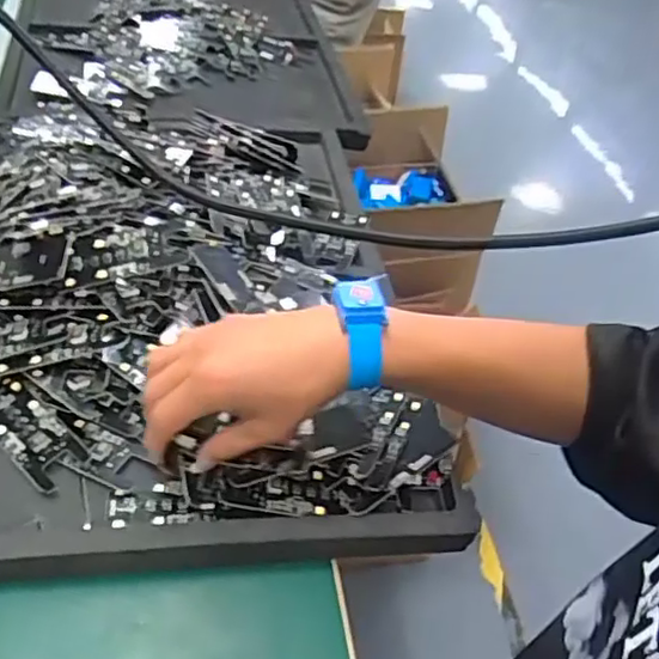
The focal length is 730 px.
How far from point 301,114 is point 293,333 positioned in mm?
511

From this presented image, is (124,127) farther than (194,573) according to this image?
Yes

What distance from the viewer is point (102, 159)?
65.1cm

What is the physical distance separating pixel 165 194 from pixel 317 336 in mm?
275

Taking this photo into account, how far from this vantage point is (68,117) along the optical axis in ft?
2.538

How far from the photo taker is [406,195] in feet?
4.107

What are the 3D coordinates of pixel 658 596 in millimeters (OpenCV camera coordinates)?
(135, 111, 302)

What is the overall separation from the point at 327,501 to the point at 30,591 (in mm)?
193

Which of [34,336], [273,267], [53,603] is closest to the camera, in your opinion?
[53,603]

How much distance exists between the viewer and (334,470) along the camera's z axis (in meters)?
0.481

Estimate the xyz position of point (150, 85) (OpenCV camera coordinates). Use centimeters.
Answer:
(-21.4, -28.3, 88.2)

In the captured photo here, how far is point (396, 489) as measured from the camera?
1.577 feet

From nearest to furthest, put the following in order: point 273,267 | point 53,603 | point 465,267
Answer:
1. point 53,603
2. point 273,267
3. point 465,267

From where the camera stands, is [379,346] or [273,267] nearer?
[379,346]

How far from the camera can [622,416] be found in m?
0.469

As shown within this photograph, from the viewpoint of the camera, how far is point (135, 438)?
49.8 cm

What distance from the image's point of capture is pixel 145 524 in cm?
44.6

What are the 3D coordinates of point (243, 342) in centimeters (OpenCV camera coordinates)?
(-5.1, 0.9, 42.3)

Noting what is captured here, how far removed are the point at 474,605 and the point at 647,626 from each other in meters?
1.016

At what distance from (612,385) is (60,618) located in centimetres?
36.9

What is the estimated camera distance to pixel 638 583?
0.336 metres

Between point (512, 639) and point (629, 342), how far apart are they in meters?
0.889

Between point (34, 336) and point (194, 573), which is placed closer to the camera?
point (194, 573)
